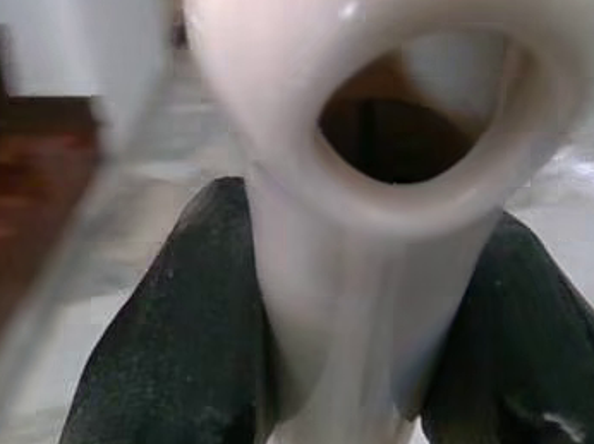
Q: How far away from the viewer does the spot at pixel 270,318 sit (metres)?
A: The camera is 0.070 m from the spot at pixel 270,318.
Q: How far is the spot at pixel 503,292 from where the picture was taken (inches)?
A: That's 2.7 in.
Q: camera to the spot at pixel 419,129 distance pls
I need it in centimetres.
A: Roughly 6.1 cm from the viewpoint.
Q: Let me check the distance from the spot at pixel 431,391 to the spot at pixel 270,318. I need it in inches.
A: approx 0.9 in
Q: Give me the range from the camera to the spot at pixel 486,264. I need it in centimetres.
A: Depth: 7.0 cm.
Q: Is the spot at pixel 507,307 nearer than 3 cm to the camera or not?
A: No
